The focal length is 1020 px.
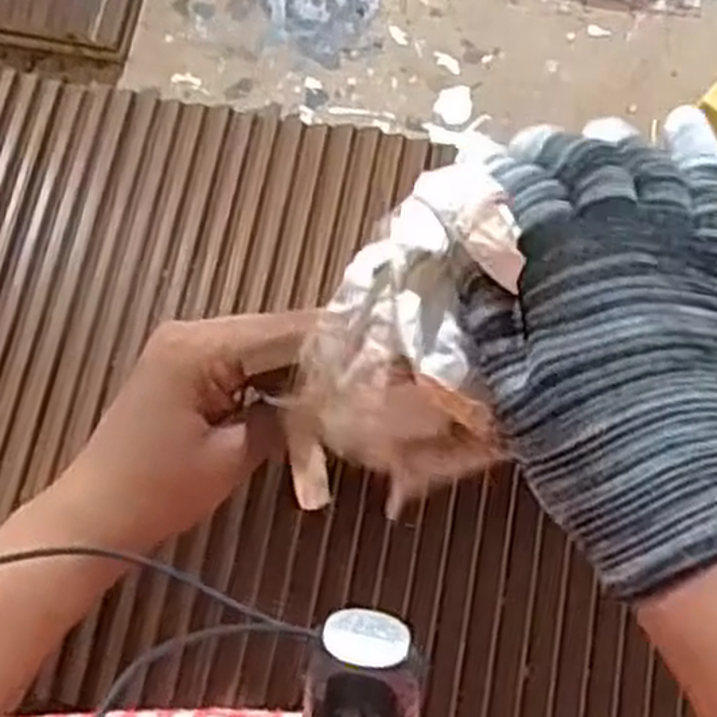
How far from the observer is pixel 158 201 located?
51.9cm

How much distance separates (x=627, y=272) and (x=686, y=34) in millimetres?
393

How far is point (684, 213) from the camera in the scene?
357 millimetres

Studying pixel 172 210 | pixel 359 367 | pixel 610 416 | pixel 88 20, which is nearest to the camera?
pixel 610 416

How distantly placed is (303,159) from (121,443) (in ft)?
0.638

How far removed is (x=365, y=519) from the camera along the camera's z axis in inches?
14.94

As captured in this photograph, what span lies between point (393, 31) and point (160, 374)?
36.7 cm

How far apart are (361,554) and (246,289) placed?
6.84 inches

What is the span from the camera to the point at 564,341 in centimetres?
34.0

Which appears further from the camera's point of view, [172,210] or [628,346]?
[172,210]

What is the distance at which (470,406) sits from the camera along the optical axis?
36.8cm

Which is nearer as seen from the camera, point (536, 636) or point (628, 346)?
point (628, 346)

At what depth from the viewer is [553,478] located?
346 mm

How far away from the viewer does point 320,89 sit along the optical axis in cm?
66.0

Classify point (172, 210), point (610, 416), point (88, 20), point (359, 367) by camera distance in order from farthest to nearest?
point (88, 20) > point (172, 210) > point (359, 367) > point (610, 416)

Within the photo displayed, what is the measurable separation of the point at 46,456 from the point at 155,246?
0.115 metres

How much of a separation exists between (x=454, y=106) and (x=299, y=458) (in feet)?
1.168

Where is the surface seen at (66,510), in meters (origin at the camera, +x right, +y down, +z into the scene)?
(-0.111, 0.057, 0.395)

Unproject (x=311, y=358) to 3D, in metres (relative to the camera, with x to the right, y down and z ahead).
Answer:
(-0.017, 0.000, 0.369)

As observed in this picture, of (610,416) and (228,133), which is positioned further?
(228,133)

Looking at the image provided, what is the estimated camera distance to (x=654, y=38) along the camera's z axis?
66.4 centimetres

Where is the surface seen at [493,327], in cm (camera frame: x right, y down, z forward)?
(4.6, -1.1, 35.3)

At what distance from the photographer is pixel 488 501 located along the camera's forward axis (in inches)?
15.00
